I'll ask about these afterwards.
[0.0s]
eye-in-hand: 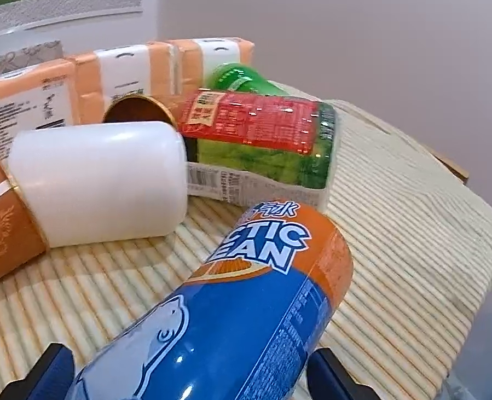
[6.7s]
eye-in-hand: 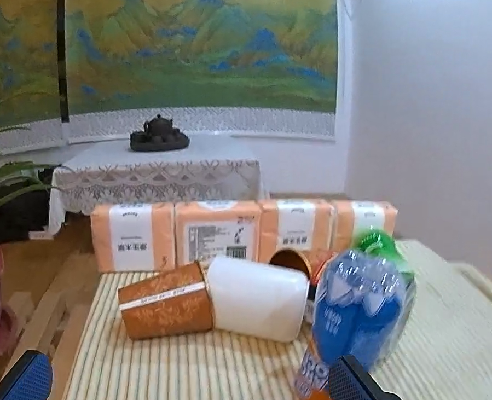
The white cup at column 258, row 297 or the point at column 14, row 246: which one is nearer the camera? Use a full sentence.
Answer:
From the camera's viewpoint, the closer of the white cup at column 258, row 297 and the point at column 14, row 246 is the white cup at column 258, row 297.
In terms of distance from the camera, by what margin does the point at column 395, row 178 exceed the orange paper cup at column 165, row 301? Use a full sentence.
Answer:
Measured from the camera, the point at column 395, row 178 sits behind the orange paper cup at column 165, row 301 by 1213 mm.
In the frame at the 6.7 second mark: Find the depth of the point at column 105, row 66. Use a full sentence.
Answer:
The distance between the lens and the point at column 105, row 66 is 1546 mm.
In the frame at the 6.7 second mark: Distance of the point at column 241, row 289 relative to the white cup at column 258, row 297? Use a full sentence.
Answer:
A straight line from the white cup at column 258, row 297 to the point at column 241, row 289 would be 17 mm long.
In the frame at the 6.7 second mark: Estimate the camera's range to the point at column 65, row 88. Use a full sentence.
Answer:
From the lens, the point at column 65, row 88 is about 1520 mm away.
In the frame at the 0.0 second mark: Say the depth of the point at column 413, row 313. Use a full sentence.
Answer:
The point at column 413, row 313 sits 194 mm from the camera.
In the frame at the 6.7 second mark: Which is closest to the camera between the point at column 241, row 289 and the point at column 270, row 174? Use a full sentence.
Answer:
Of the point at column 241, row 289 and the point at column 270, row 174, nearest the camera position is the point at column 241, row 289.
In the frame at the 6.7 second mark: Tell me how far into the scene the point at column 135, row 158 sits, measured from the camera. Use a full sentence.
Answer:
Measured from the camera, the point at column 135, row 158 is 1150 mm away.
